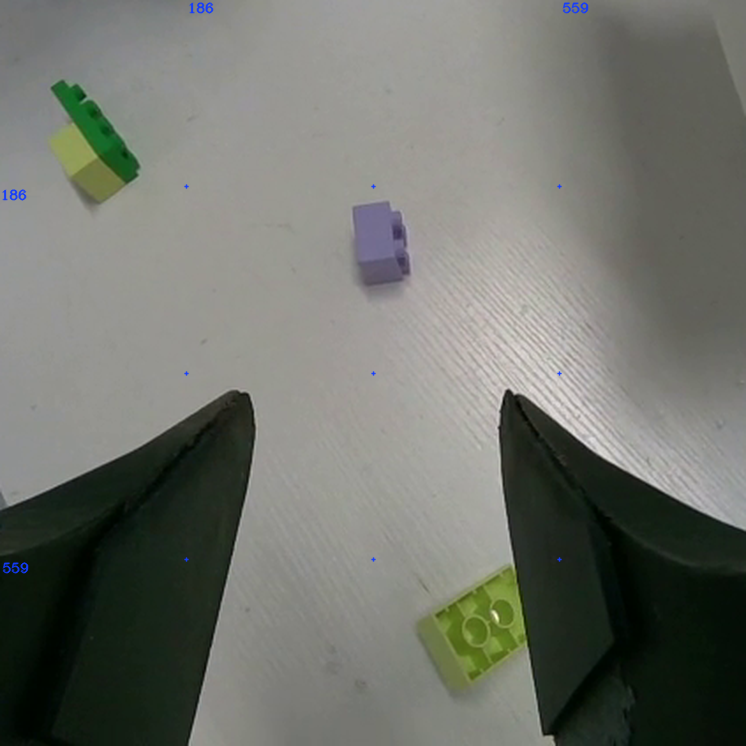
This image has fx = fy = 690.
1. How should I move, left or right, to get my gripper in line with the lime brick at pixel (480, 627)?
right
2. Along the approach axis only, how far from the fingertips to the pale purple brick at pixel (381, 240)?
about 17.1 centimetres
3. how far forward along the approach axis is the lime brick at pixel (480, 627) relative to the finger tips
about 0.7 centimetres
